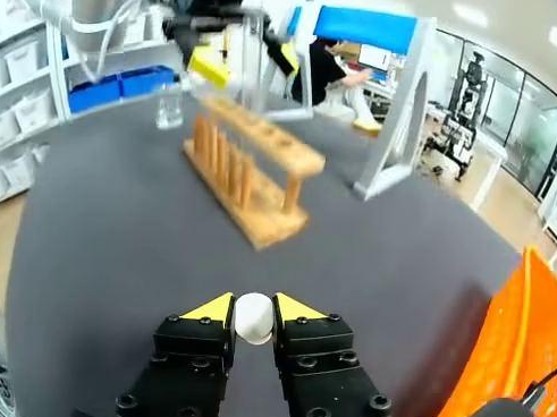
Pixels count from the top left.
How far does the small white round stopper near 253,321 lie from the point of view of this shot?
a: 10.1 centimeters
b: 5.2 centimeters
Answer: a
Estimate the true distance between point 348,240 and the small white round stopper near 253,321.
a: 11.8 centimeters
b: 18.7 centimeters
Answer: b
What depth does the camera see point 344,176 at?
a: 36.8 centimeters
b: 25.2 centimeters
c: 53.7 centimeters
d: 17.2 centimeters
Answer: a
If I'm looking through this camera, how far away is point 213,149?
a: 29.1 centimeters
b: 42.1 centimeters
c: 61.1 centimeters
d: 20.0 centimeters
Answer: a
